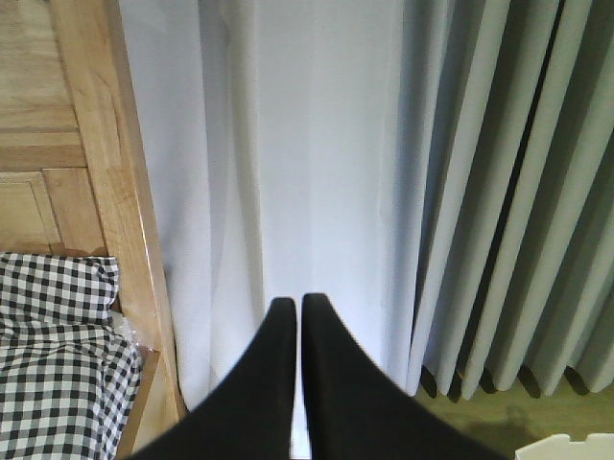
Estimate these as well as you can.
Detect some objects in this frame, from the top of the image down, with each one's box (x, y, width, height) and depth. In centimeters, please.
1. wooden bed frame: [0, 0, 185, 456], 67.8 cm
2. white curtain: [121, 0, 493, 407], 92.1 cm
3. vertical blind: [389, 0, 225, 398], 109.4 cm
4. black white checkered cloth: [0, 253, 141, 206], 59.3 cm
5. white plastic object: [110, 310, 25, 33], 76.1 cm

